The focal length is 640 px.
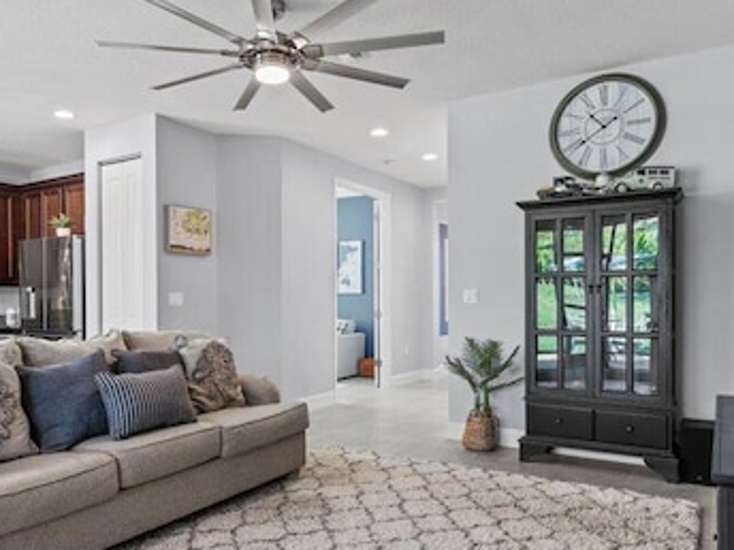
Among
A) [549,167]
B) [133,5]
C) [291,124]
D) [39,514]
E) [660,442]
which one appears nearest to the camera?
[39,514]

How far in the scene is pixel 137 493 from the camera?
2.72m

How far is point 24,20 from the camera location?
3.37 metres

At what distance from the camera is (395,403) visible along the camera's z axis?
670cm

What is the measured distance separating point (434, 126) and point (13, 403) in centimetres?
425

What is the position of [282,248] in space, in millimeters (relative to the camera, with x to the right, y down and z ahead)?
(-811, -245, 6027)

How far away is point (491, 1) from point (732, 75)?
1768 mm

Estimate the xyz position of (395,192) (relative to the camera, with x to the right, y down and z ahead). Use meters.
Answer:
(0.33, -1.02, 8.21)

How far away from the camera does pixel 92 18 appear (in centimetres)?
338

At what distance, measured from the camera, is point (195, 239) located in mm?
5530

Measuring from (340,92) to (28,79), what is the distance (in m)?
2.17

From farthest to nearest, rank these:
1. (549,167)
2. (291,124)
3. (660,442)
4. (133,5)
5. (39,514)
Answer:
(291,124) > (549,167) > (660,442) > (133,5) > (39,514)

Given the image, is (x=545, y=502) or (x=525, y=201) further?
(x=525, y=201)

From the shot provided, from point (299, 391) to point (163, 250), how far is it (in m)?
2.01

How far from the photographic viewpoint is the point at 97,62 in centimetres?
403

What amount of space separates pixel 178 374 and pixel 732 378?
3324mm

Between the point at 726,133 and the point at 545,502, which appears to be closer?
the point at 545,502

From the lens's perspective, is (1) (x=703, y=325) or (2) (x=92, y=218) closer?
(1) (x=703, y=325)

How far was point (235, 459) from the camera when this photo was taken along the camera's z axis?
3284 millimetres

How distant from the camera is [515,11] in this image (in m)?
3.56

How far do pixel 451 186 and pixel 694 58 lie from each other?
1732 mm

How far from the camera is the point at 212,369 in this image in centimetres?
367

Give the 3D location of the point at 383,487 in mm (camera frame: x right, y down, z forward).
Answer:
(80, 1225, 3689)
